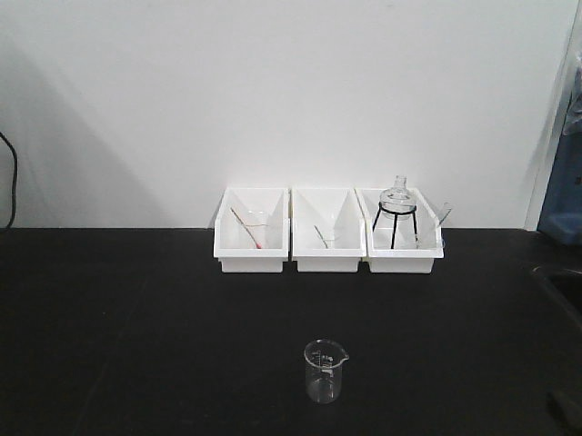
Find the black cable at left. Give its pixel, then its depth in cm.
(15, 170), 107.6 cm
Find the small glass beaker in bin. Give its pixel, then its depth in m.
(254, 219), 1.117 m
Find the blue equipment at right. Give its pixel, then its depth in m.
(561, 220), 1.084 m
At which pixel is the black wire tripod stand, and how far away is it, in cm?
(411, 212), 105.0 cm
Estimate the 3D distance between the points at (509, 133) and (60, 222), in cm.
112.8
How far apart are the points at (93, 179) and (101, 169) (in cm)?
3.5
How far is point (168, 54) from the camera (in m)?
0.98
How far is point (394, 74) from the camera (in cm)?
100.2
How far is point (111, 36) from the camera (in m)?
0.97
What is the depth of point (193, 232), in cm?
114.0
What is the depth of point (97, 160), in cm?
108.9
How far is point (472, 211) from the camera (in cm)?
114.6
